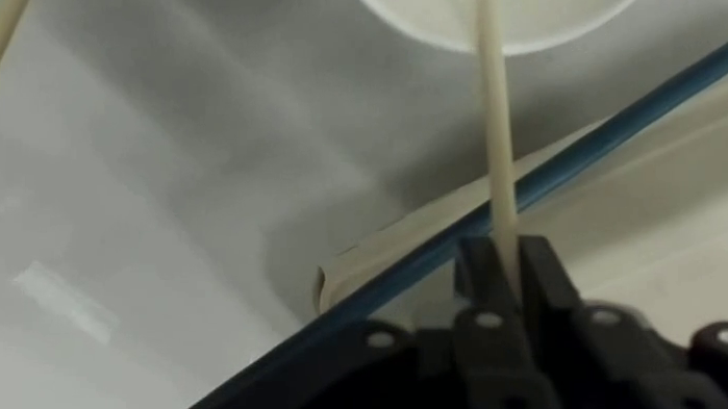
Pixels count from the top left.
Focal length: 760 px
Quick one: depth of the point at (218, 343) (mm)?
384 mm

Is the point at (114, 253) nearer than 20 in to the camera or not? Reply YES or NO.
YES

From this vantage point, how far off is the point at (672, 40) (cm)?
29.9 cm

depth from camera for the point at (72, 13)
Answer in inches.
11.8 in

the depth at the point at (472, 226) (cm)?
22.1 cm

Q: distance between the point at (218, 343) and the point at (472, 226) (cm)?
20.4 cm

